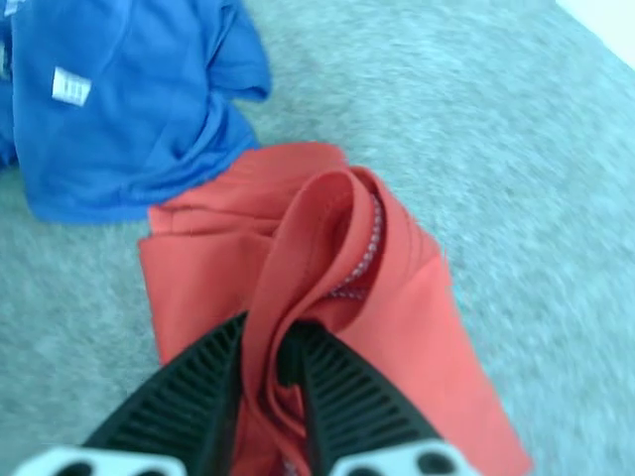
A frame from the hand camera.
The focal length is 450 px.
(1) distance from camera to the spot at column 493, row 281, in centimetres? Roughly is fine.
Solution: ~25 centimetres.
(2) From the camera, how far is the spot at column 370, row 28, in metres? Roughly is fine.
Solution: ~0.34 metres.
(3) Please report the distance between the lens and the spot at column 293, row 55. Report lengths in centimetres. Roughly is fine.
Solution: ~32 centimetres.
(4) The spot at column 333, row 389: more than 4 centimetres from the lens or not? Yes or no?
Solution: Yes.
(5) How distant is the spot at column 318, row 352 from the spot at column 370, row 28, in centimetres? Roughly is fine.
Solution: ~30 centimetres.
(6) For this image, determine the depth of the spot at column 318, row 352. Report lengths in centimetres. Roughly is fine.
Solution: ~11 centimetres.
